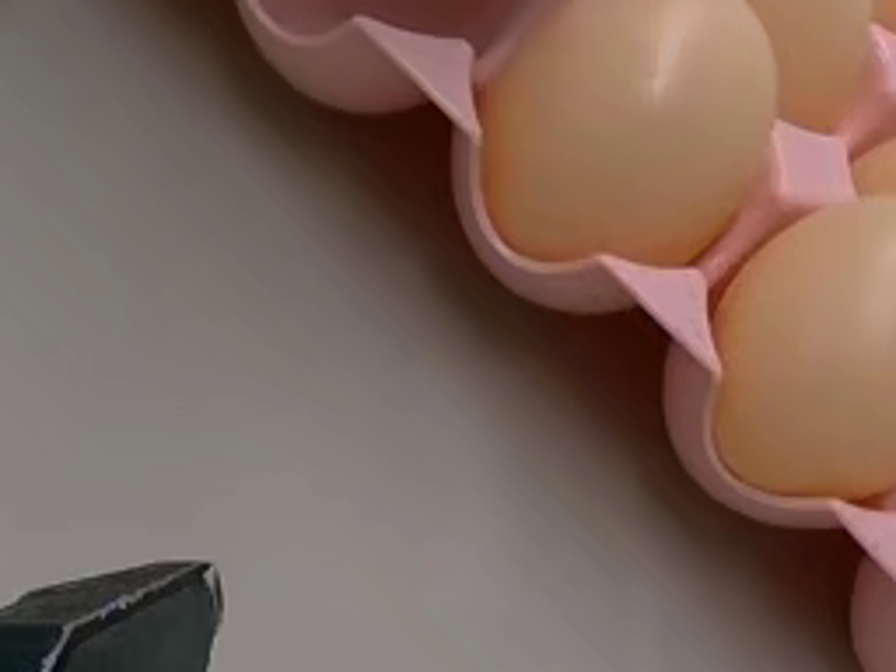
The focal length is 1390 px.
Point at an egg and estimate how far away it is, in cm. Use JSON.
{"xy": [866, 327], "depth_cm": 18.3}
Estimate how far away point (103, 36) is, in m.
0.201
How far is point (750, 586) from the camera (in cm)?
21.4
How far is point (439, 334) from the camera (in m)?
0.208
